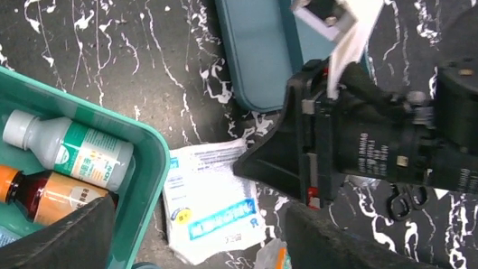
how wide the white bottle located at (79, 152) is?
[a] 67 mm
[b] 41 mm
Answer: b
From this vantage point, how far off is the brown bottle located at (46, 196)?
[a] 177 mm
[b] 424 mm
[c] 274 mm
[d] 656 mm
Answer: c
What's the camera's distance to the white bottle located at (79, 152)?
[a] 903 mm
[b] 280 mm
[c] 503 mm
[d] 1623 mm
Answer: b
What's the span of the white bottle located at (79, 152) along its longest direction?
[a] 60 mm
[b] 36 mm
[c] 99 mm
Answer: c
